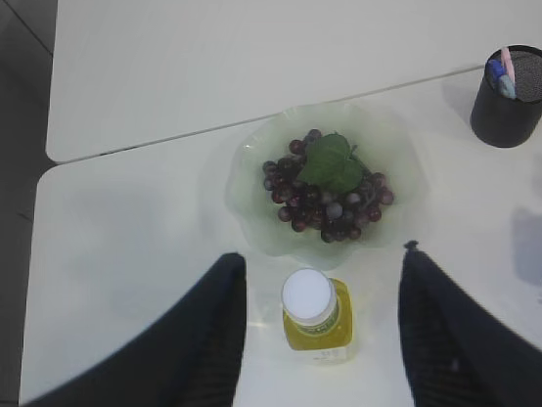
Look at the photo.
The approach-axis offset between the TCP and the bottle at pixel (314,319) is 189 mm.
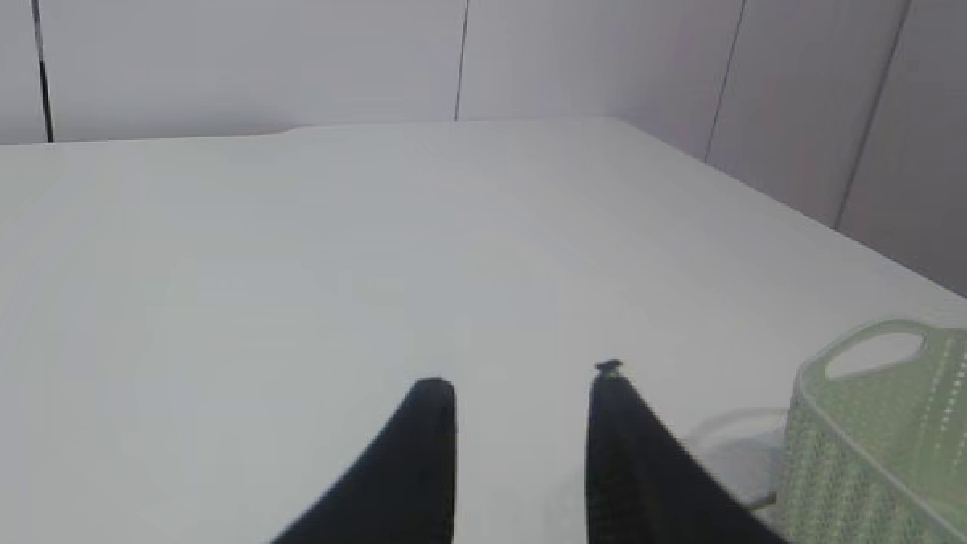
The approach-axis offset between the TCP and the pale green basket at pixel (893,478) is 126 mm.
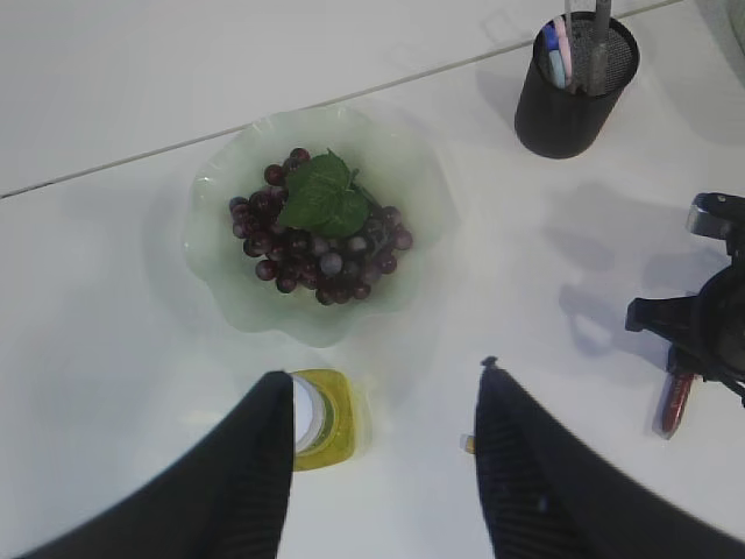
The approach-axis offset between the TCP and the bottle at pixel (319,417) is 148 mm.
